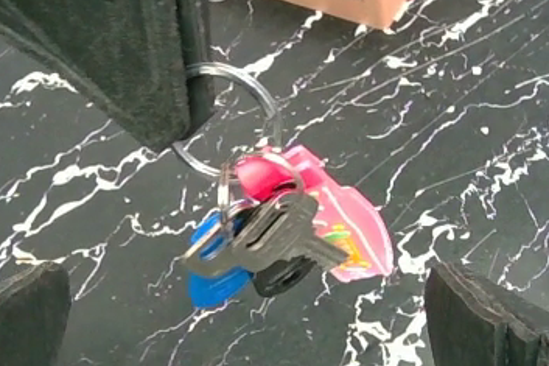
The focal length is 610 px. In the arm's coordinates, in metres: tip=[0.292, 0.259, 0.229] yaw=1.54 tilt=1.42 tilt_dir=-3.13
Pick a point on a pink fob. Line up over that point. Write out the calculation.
Pink fob: pixel (349, 221)
Where the gripper would land: (246, 273)
Gap right in the image: about 0.025 m
Gap up in the image: about 0.017 m
Image right, in the arm's axes = (cos(yaw), sin(yaw)) = (cos(1.54), sin(1.54)) = (0.031, 1.000)
Image up, in the arm's axes = (-sin(yaw), cos(yaw)) = (-1.000, 0.031)
Move = gap right * image right + gap up * image up = 0.025 * (0.031, 1.000) + 0.017 * (-1.000, 0.031) = (-0.016, 0.026) m
New position = tip + move = (0.292, 0.259) + (-0.016, 0.026) = (0.276, 0.285) m
Distance to move = sqrt((-0.016)^2 + 0.026^2) = 0.031 m
Already lined up (within 0.02 m)? 0.031 >= 0.02, so no
